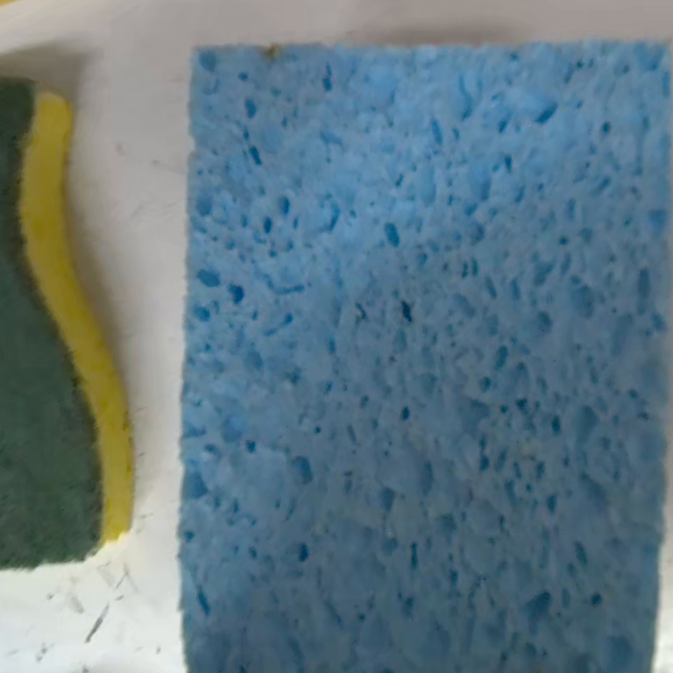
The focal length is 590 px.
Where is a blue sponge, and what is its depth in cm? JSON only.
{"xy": [428, 199], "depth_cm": 9.0}
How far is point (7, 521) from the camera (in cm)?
14.1
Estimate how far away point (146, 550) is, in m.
0.160
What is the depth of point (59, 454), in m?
0.138
